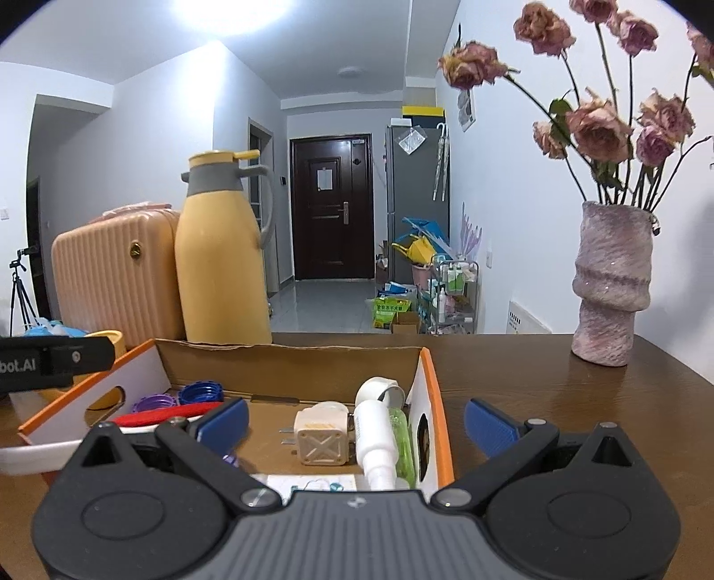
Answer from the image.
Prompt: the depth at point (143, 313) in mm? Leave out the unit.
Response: 451

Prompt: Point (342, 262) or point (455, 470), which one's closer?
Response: point (455, 470)

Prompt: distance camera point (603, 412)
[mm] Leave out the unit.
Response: 299

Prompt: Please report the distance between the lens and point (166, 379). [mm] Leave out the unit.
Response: 372

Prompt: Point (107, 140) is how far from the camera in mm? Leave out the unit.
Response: 2292

